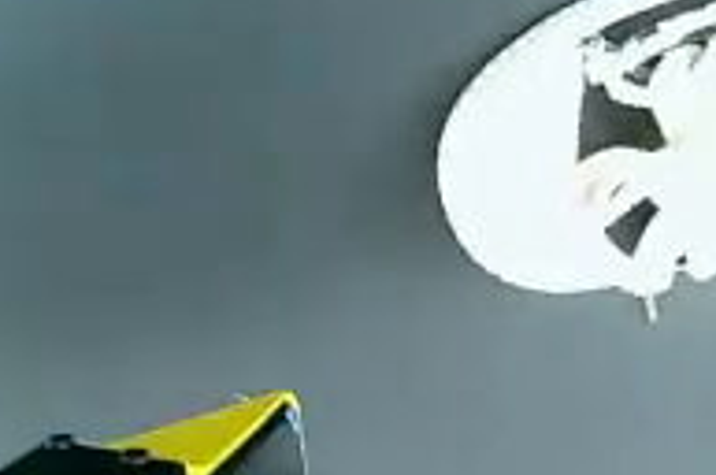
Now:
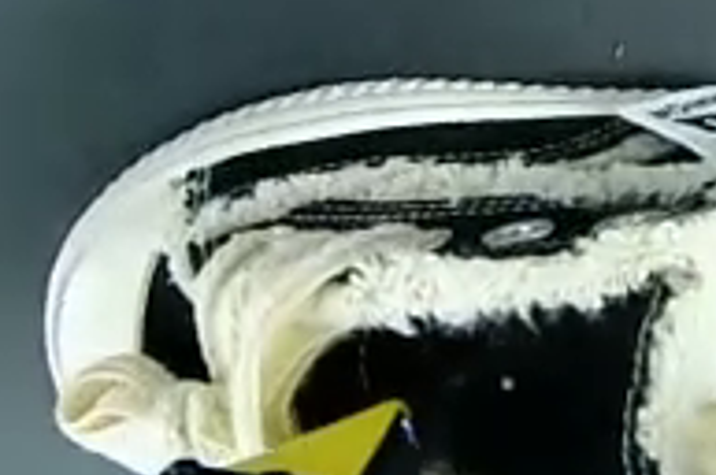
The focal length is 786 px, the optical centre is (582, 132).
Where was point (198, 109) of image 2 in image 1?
[517, 15]
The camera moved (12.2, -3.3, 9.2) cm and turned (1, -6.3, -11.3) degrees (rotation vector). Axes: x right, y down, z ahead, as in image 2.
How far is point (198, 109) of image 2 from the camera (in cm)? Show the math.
Same point in image 1: (517, 15)
Lens distortion: too large to triangulate
Depth ≈ 19.8 cm
